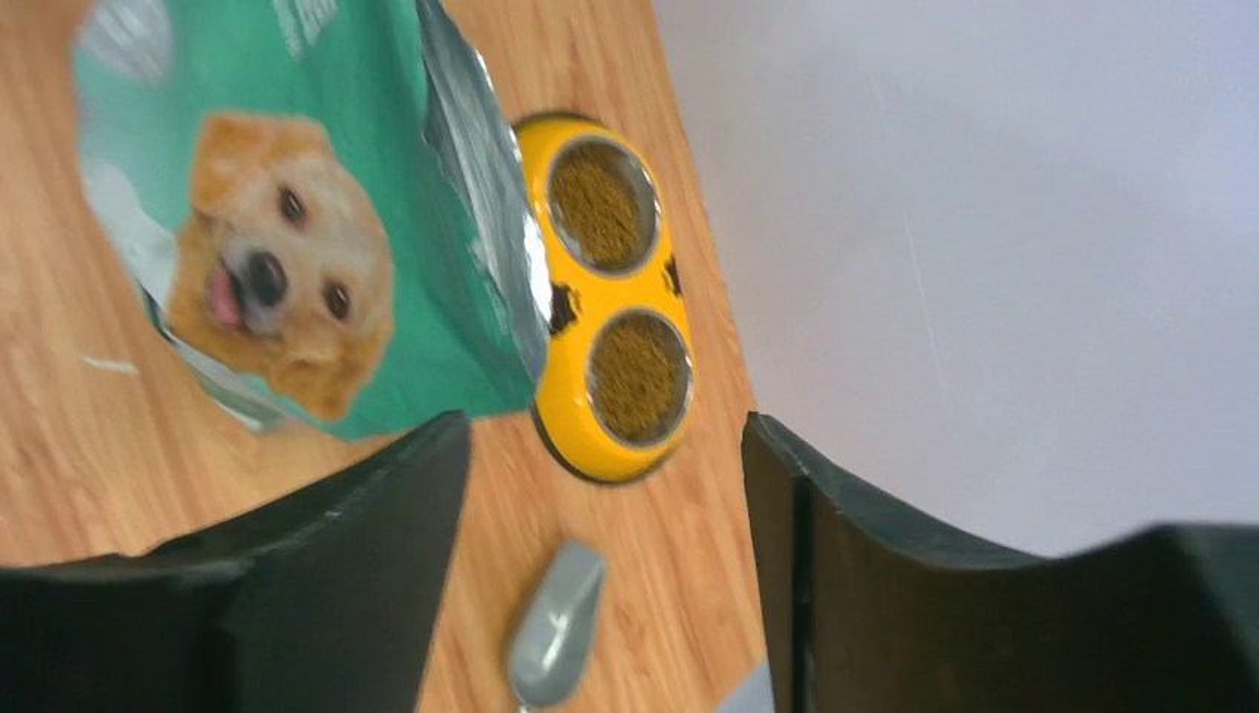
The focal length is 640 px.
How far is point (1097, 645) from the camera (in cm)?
3.9
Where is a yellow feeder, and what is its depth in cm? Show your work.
Location: (631, 290)
Endpoints: (597, 123), (620, 484)
Apparent span = sqrt((620 - 597)^2 + (484 - 123)^2) = 362 px
Physical span: about 35.5 cm
Distance from the camera = focal length * physical span / apparent span = 640 * 35.5 / 362 = 62.8 cm
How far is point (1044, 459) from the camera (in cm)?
57.4
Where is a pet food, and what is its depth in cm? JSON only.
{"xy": [303, 186], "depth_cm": 22.4}
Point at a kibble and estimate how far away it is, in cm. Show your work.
Location: (591, 193)
Endpoints: (570, 150), (626, 266)
Apparent span = sqrt((626 - 570)^2 + (266 - 150)^2) = 129 px
Physical span: about 12.5 cm
Distance from the camera = focal length * physical span / apparent span = 640 * 12.5 / 129 = 62.0 cm
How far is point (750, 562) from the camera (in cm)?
77.7
